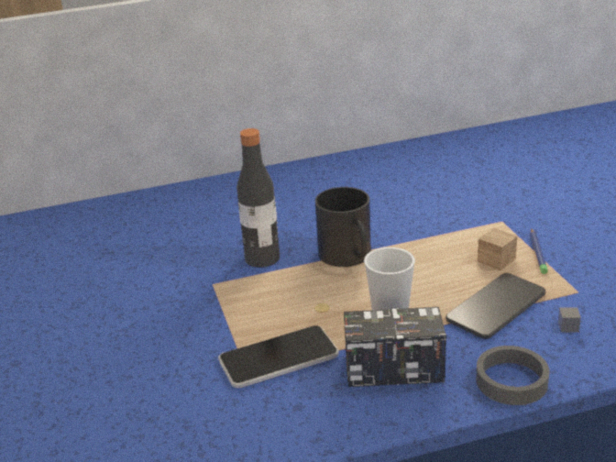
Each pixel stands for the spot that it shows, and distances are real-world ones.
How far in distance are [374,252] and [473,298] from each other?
17.5cm

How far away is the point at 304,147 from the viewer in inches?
68.41

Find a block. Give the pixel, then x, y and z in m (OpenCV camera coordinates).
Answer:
[497,248], at (0.297, 0.028, 1.329)

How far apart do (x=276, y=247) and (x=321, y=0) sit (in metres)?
0.515

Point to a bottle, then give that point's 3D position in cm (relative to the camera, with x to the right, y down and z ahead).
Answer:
(257,204), at (-8.1, -4.2, 133.5)

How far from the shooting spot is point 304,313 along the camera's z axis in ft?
4.182

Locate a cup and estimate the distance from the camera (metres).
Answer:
(390, 284), 1.173 metres

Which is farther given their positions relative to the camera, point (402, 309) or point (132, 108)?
point (132, 108)

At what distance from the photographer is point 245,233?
1.372 m

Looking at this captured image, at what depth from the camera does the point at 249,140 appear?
1.295m

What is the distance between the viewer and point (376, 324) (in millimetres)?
1112

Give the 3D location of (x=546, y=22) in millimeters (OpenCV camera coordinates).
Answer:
(497, -434, 1768)

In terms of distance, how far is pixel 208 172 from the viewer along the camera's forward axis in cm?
170.0

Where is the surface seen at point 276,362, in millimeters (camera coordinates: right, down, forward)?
(-44, 182, 1163)

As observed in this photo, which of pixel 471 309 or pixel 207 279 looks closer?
pixel 471 309

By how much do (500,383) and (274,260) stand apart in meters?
0.462

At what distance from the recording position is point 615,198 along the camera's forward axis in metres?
1.525

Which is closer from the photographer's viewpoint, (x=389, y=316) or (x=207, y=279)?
(x=389, y=316)

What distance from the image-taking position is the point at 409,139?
5.899 ft

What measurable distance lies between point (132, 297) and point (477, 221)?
0.608m
